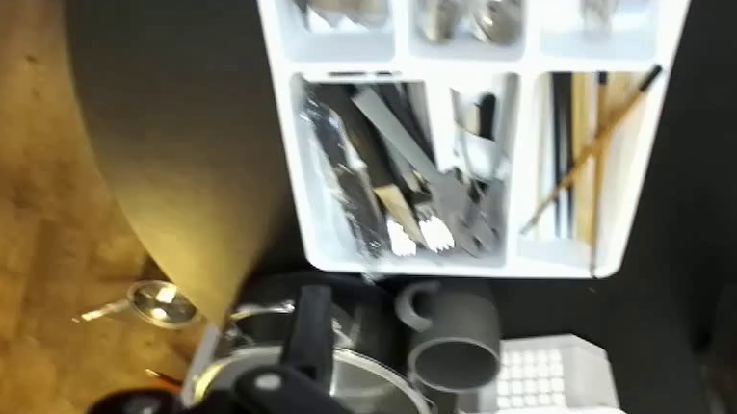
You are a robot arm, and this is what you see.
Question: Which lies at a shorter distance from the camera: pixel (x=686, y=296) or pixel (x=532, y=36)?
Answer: Pixel (x=532, y=36)

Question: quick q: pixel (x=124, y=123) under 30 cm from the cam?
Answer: No

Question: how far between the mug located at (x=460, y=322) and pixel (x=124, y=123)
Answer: About 35.3 cm

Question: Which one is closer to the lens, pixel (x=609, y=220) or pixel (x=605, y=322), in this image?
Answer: Pixel (x=609, y=220)

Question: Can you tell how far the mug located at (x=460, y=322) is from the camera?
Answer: About 65.8 cm

